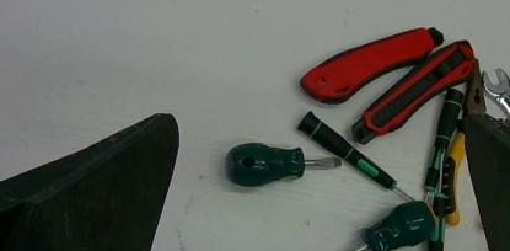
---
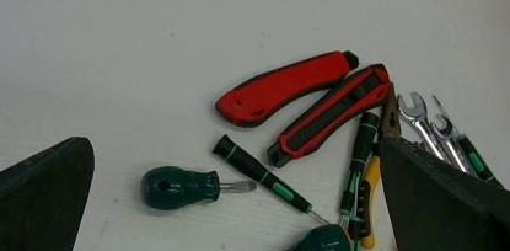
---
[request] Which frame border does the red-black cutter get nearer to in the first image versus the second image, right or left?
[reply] right
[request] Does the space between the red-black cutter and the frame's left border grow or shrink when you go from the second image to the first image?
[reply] grow
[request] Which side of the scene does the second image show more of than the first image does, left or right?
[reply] right
